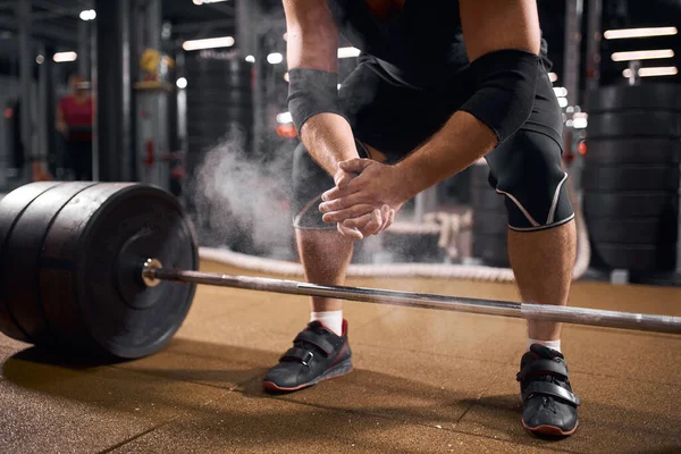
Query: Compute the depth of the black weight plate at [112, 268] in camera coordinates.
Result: I'd say 251 centimeters.
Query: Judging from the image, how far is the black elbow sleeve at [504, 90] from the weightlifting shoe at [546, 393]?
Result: About 70 centimeters apart.
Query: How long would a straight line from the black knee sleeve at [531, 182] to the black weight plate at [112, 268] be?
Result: approx 116 centimeters
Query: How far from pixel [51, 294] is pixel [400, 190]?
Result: They're about 102 centimeters apart.
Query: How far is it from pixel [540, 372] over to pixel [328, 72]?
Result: Best guess: 87 centimeters.
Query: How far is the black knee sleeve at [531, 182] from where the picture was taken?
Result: I'd say 210 centimeters.
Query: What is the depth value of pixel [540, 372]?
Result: Looks like 212 centimeters.
